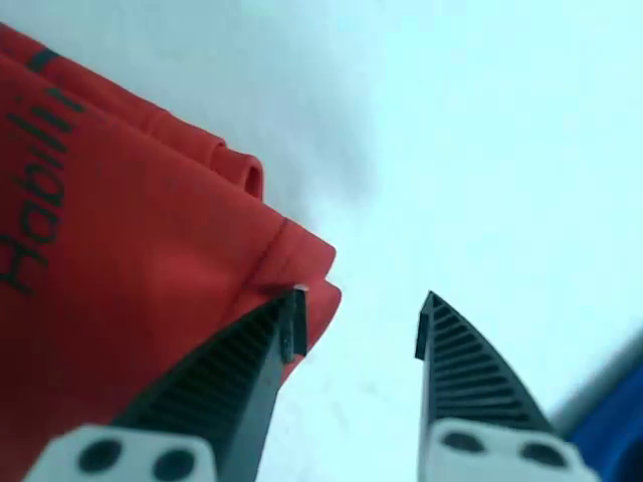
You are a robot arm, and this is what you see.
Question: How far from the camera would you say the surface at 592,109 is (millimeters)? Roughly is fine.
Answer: 145

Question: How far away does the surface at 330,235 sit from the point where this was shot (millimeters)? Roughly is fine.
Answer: 157

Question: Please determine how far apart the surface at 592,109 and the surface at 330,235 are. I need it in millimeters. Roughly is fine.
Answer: 93

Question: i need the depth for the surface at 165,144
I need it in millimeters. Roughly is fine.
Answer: 137

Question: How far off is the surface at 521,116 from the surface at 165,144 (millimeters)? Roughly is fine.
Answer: 112

